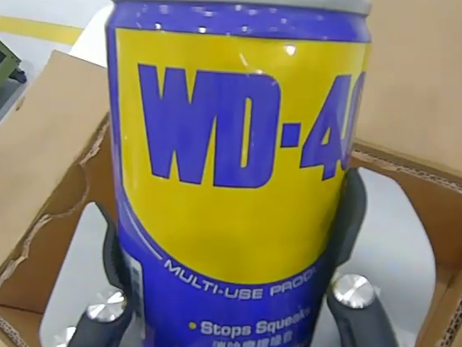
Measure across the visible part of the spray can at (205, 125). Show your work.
Physical span ≈ 5.4 cm
Edges: (112, 125), (354, 125)
Span in pixels = 354 − 112 = 242 px
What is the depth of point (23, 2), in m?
2.072
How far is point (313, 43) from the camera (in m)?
0.075
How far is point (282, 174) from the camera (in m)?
0.083
